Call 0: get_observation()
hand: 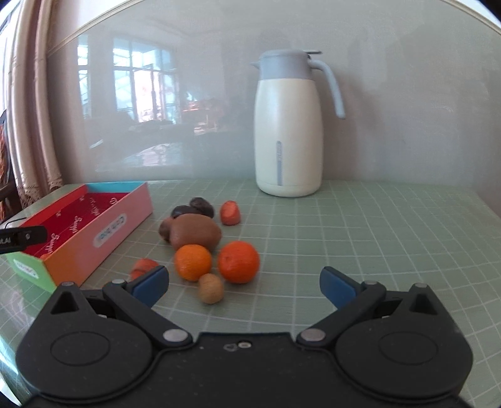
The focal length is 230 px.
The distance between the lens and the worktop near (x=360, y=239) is 10.9 inches.
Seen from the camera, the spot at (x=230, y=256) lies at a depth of 8.4 inches.
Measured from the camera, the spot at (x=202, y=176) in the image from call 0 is 22.6 inches away.
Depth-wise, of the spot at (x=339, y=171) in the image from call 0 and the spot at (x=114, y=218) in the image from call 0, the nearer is the spot at (x=114, y=218) in the image from call 0.
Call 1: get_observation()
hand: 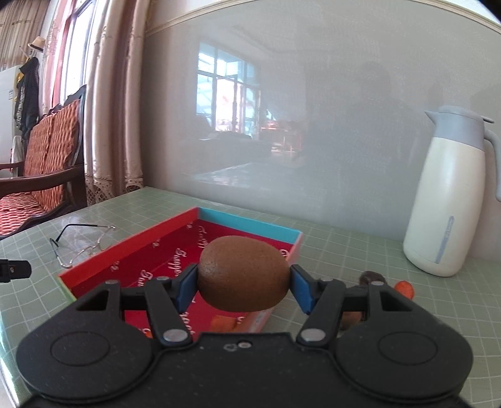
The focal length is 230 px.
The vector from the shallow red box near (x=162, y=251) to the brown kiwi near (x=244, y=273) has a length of 8.6 inches.
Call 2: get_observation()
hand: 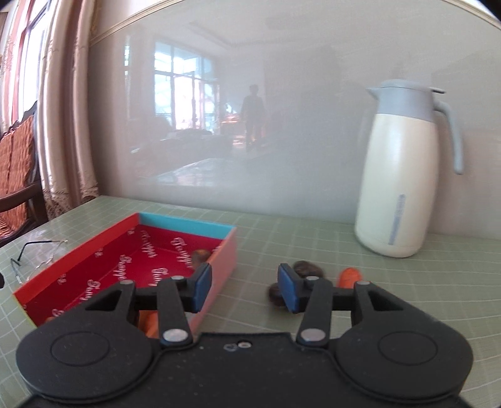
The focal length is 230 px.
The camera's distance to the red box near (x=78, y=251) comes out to 9.0 inches.
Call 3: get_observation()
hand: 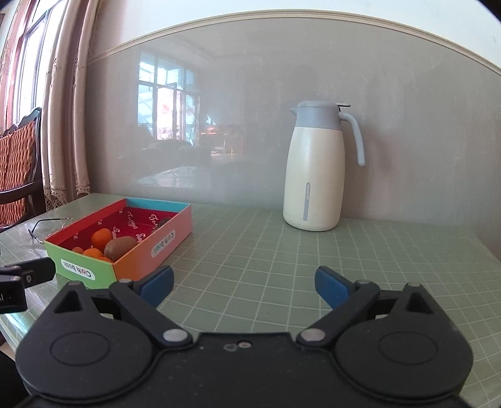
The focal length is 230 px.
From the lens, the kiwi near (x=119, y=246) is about 11.6 inches away.
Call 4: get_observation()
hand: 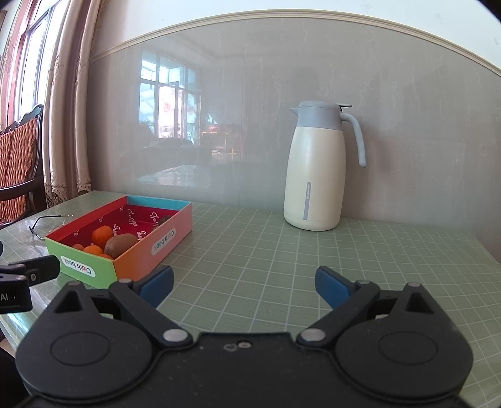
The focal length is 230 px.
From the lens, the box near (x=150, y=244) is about 11.9 inches away.
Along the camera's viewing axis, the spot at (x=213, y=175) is 25.0 inches out.
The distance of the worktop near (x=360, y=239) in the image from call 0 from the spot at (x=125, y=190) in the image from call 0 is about 15.3 inches.
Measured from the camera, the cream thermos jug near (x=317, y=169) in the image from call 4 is 16.8 inches away.
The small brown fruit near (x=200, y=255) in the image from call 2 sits 11.2 inches from the camera.
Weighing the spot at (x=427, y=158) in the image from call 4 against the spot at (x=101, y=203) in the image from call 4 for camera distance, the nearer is the spot at (x=427, y=158) in the image from call 4.
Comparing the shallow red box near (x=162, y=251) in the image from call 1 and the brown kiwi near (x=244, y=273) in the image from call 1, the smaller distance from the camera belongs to the brown kiwi.
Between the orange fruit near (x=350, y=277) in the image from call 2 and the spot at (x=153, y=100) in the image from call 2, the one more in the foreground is the orange fruit near (x=350, y=277) in the image from call 2.
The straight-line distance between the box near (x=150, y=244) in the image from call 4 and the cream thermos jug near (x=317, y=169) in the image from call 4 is 12.6 inches.
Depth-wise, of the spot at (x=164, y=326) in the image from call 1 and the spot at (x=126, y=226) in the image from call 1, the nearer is the spot at (x=164, y=326) in the image from call 1.
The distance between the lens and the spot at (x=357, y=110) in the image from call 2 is 14.2 inches.
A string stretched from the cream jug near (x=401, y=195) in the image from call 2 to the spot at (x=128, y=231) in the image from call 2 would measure 15.3 inches.
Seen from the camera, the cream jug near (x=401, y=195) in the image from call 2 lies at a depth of 10.5 inches.
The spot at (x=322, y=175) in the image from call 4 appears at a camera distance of 16.8 inches.
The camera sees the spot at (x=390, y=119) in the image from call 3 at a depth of 18.0 inches.
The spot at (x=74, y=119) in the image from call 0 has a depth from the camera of 22.8 inches.
